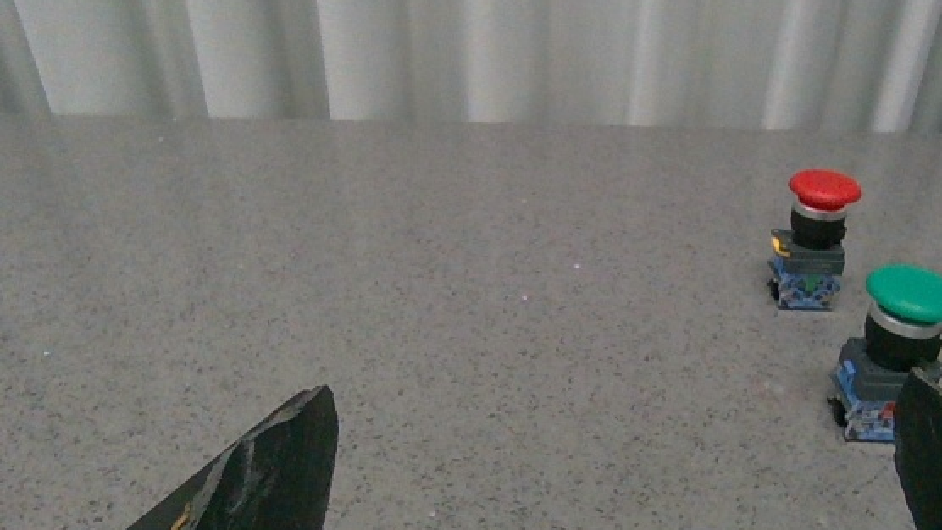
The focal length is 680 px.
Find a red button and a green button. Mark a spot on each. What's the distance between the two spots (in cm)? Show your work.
Red button: at (822, 190), depth ≈ 36.3 cm
Green button: at (917, 293), depth ≈ 26.8 cm
Difference across the image ≈ 5.1 cm
Depth difference = 36.3 - 26.8 = 9.5 cm
Total distance = √(difference across the image² + depth difference²) = √(5.1² + 9.5²) = 10.8 cm
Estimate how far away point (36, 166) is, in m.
0.594
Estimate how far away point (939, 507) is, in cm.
8.8
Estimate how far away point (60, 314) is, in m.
0.391
